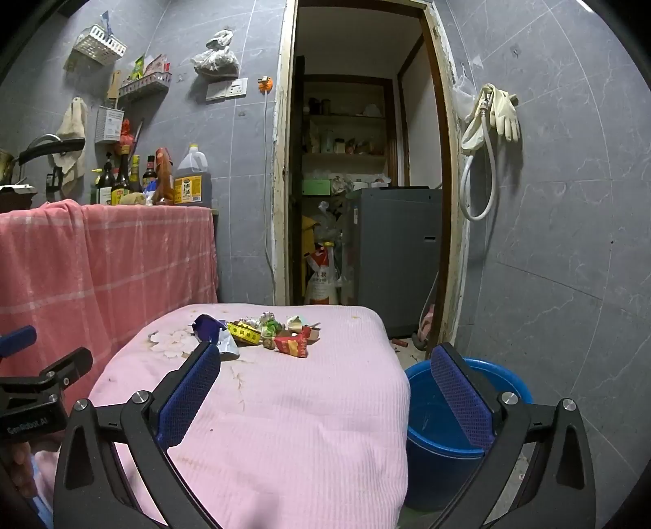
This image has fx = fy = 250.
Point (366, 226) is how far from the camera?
122.0 centimeters
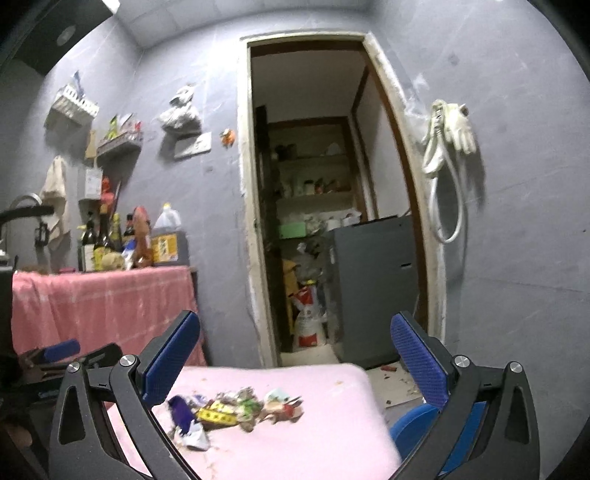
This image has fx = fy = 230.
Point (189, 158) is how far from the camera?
81.6 centimeters
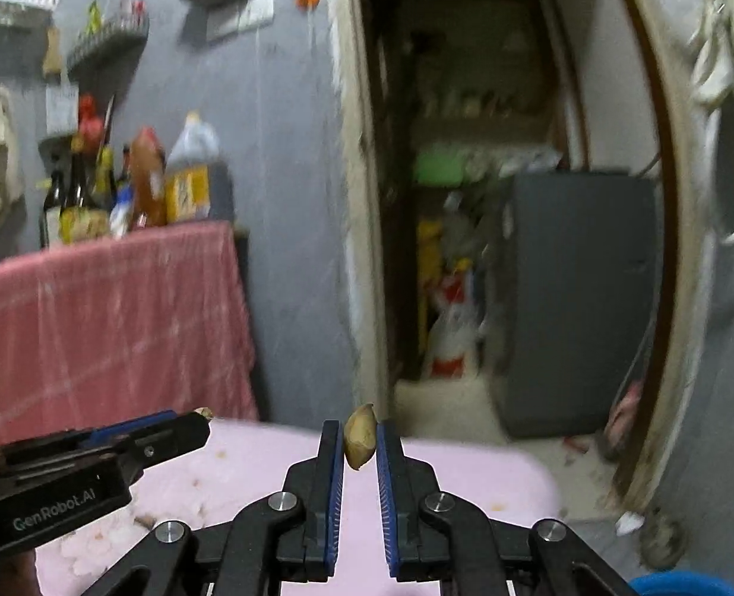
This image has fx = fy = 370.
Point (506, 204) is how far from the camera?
100.1 centimeters
